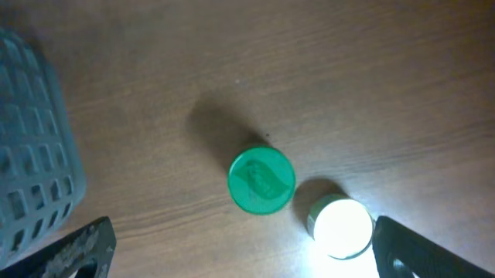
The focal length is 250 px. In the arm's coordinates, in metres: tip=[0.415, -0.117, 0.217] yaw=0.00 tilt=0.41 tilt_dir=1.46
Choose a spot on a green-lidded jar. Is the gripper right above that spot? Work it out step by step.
Green-lidded jar: at (261, 174)
Spot straight below the gripper: (238, 171)
Error right in the picture ≈ 0.022 m
Error up in the picture ≈ -0.003 m
Picture right, in the arm's axes = (cos(yaw), sin(yaw)) = (cos(0.00), sin(0.00)) = (1.000, 0.000)
Picture up, in the arm's axes = (-sin(yaw), cos(yaw)) = (0.000, 1.000)
Move = error right × picture right + error up × picture up = 0.022 × (1.000, 0.000) + (-0.003) × (0.000, 1.000) = (0.022, -0.003) m
Goal = tip + move = (0.415, -0.117) + (0.022, -0.003) = (0.437, -0.120) m
Length of the move = √(0.022² + (-0.003)²) = 0.022 m
Lined up (within 0.02 m)? 0.022 ≥ 0.02, so no
